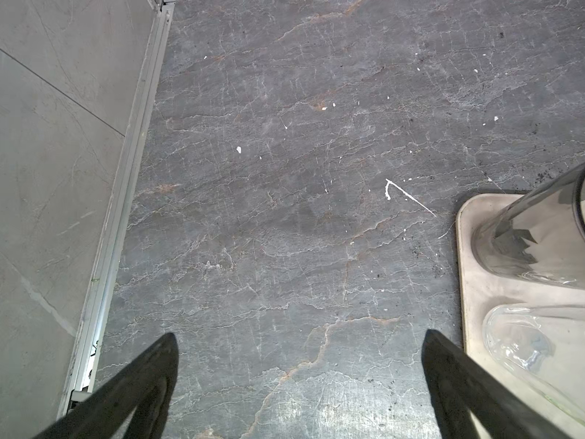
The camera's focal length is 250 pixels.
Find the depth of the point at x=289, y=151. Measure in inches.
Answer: 13.0 inches
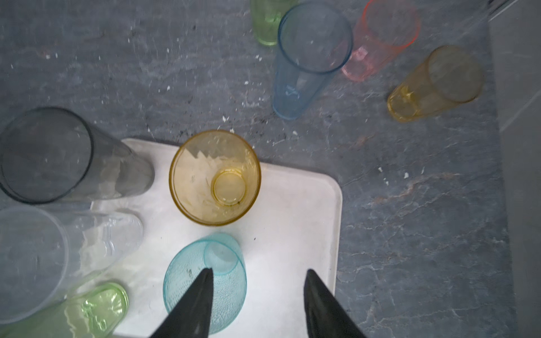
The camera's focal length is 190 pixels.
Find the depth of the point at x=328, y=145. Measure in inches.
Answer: 13.1 inches
